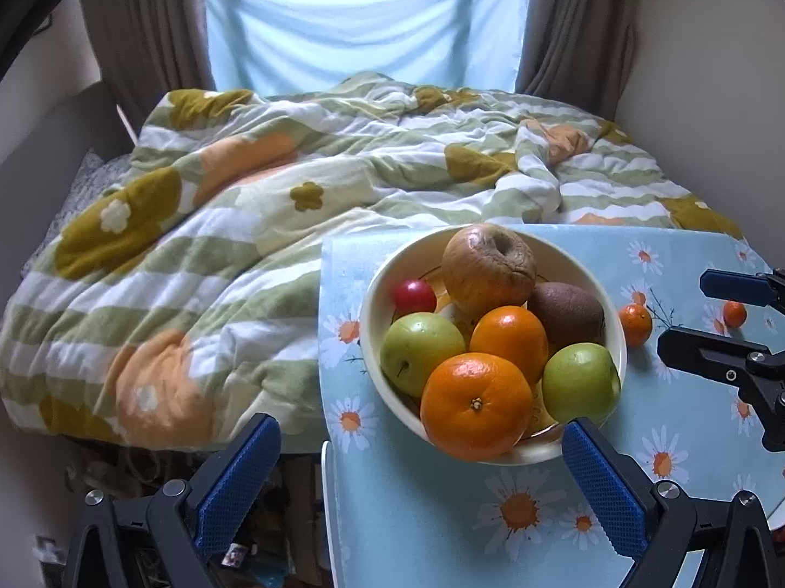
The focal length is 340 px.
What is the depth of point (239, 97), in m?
0.633
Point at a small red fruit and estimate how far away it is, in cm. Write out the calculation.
Pixel: (411, 296)
Edge pixels: (393, 299), (434, 294)
Size in the image = sqrt((434 - 393)^2 + (299 - 294)^2) = 41 px
Actual size ≈ 3.1 cm
Depth = focal length * actual size / size in the image = 340 * 3.1 / 41 = 25.7 cm
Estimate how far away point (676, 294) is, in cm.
30.6
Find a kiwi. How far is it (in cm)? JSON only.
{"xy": [568, 311], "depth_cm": 23.3}
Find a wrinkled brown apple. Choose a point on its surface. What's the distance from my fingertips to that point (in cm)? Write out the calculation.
Where the fingertips would meet: at (422, 409), depth ≈ 13.1 cm
Wrinkled brown apple: at (490, 272), depth ≈ 21.6 cm
Ahead = object depth - fingertip depth = 21.6 - 13.1 = 8.5 cm
Right of the fingertips ≈ 4.4 cm
Down from the fingertips ≈ -6.7 cm
Distance = sqrt(ahead^2 + right^2 + down^2) = sqrt(8.5^2 + 4.4^2 + (-6.7)^2) = 11.7 cm
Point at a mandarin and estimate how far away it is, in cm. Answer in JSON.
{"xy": [478, 400], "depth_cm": 15.5}
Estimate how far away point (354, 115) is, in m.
0.739
